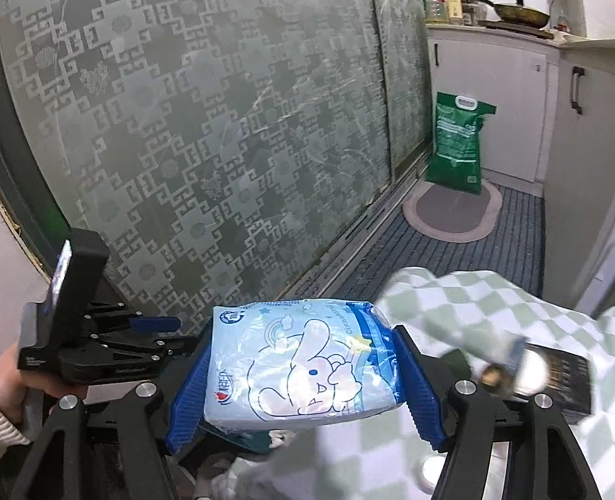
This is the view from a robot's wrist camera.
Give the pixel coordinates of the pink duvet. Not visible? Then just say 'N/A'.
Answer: N/A
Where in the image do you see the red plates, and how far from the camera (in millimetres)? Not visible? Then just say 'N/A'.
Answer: N/A
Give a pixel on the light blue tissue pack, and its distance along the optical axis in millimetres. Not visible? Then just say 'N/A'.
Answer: column 307, row 361, 99 mm
